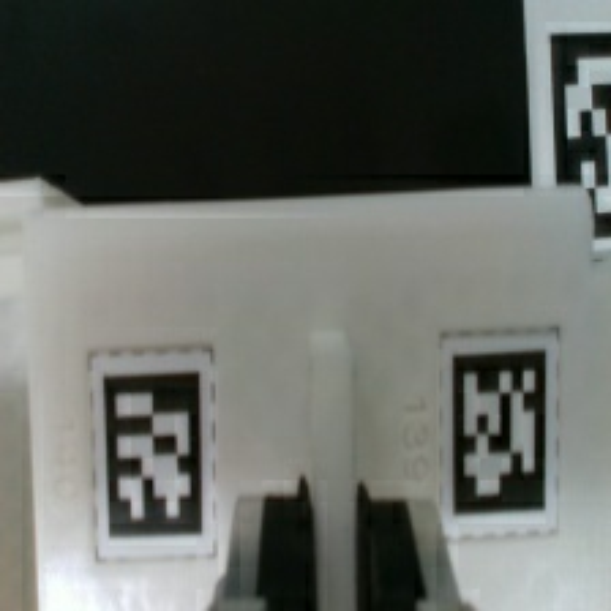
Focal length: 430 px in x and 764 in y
camera range to the point at x=249, y=135 (mm):
159
deeper object, the point at x=306, y=124 vs the point at x=375, y=339:
point at x=306, y=124
the point at x=593, y=145 depth from viewpoint (mm):
178
